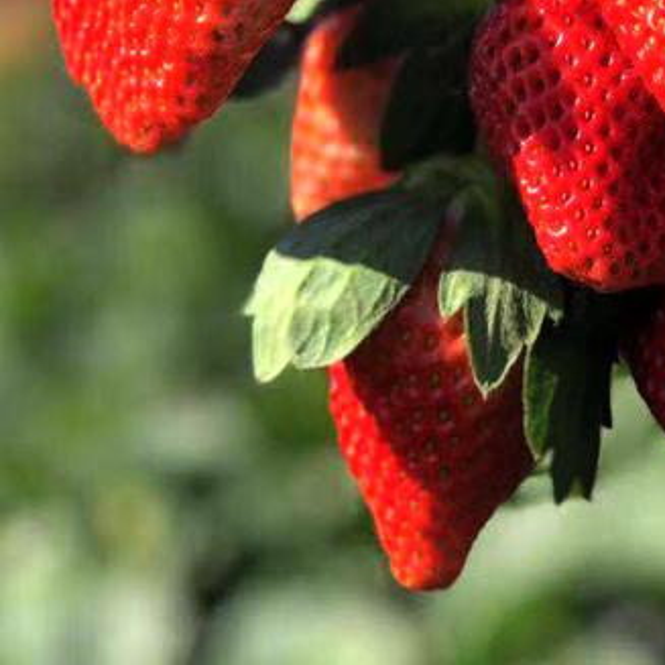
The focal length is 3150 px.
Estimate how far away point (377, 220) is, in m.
0.423
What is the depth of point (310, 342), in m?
0.416
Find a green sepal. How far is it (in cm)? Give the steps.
Position in the image: (497, 281)
Edge pixels: (487, 171), (505, 379)
Size in pixels = √((505 - 487)² + (379 - 171)²) = 209 px
Real size ≈ 2.7 cm
Distance from the camera = focal length · real size / size in pixels = 3150 · 2.7 / 209 = 40.7 cm
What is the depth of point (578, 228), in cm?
40.1
